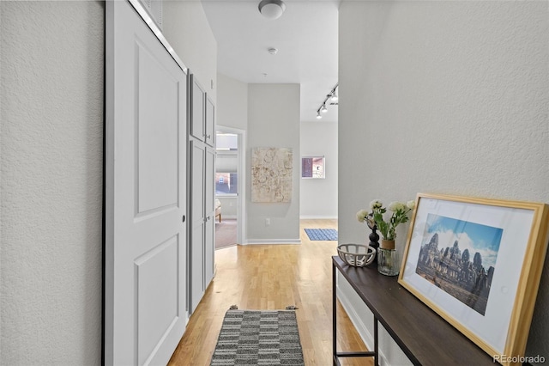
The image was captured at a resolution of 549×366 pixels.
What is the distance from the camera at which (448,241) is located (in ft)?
3.33

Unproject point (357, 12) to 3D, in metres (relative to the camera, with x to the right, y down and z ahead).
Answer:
(0.65, -1.34, 2.20)

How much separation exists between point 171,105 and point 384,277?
5.23ft

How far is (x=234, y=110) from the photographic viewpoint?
15.9 feet

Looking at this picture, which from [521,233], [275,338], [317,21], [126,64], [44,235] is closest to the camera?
[521,233]

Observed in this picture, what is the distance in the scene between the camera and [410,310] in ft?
3.37

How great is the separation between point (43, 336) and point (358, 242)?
189cm

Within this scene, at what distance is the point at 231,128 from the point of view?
4789mm

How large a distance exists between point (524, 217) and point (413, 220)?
0.55m

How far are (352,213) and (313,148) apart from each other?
6.32 metres

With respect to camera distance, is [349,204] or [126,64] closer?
[126,64]

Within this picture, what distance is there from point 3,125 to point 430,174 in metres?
1.50

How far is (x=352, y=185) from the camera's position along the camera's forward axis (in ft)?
7.70

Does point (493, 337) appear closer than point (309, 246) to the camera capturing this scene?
Yes

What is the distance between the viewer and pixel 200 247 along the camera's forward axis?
8.86ft

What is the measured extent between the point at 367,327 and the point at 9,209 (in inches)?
80.4

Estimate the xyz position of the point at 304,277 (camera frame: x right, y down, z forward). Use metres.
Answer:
(0.37, 1.14, 3.36)

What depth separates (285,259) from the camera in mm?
4121

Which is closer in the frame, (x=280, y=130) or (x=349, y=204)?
(x=349, y=204)

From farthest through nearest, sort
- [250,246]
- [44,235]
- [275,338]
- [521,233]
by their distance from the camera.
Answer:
[250,246]
[275,338]
[44,235]
[521,233]

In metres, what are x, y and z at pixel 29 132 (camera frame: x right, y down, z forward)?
(-0.70, -0.14, 0.80)

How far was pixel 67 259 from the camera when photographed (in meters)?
0.97

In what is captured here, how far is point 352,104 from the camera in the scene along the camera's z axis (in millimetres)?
2277
